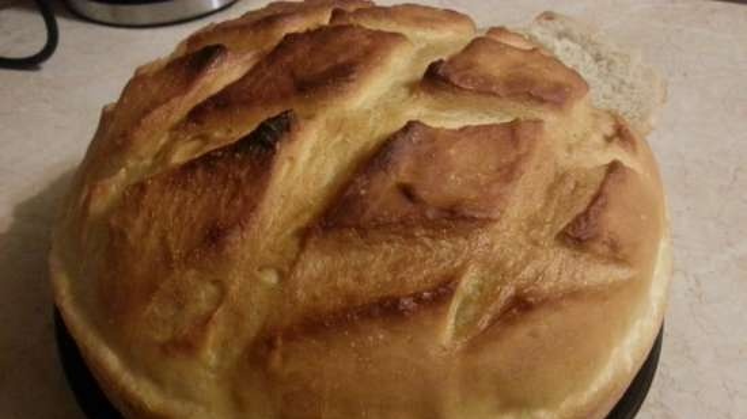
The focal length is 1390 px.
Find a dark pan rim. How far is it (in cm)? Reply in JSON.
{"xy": [103, 407], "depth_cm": 53.0}
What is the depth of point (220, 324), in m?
0.484
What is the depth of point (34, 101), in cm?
77.4
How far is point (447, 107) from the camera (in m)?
0.528
